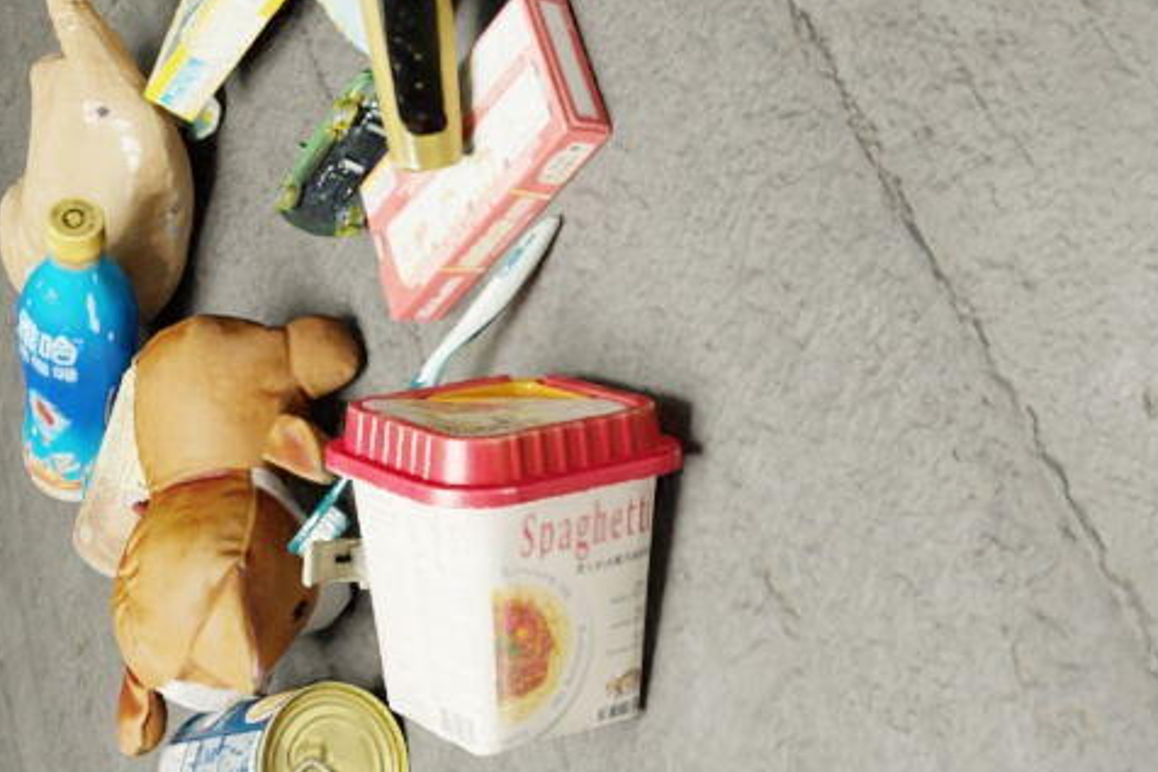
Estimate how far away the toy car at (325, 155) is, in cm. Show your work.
Edge pixels: (363, 71), (315, 235)
Physical size across the line of sight ≈ 8.1 cm
Size in the image = √((363 − 315)² + (235 − 71)²) = 171 px
Focal length ≈ 2230 px
Distance from the camera = focal length × physical size / size in the image = 2230 × 8.1 / 171 = 105.6 cm
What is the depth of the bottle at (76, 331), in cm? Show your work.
Edge pixels: (76, 198), (76, 499)
Physical size across the line of sight ≈ 16.1 cm
Size in the image = 499 − 198 = 301 px
Distance from the camera = focal length × physical size / size in the image = 2230 × 16.1 / 301 = 119.3 cm
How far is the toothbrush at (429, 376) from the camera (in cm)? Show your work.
Edge pixels: (558, 214), (299, 556)
Physical size across the line of sight ≈ 18.5 cm
Size in the image = √((558 − 299)² + (556 − 214)²) = 429 px
Distance from the camera = focal length × physical size / size in the image = 2230 × 18.5 / 429 = 96.2 cm
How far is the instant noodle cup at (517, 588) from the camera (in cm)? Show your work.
Edge pixels: (488, 376), (488, 756)
Physical size across the line of sight ≈ 14.8 cm
Size in the image = 756 − 376 = 380 px
Distance from the camera = focal length × physical size / size in the image = 2230 × 14.8 / 380 = 86.9 cm
